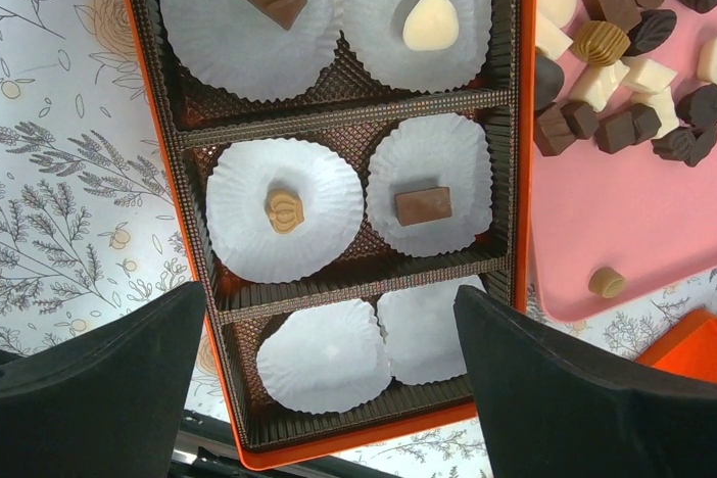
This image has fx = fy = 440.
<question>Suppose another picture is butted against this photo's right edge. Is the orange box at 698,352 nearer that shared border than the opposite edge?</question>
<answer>yes</answer>
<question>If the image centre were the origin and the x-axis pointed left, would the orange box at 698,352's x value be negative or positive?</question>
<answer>negative</answer>
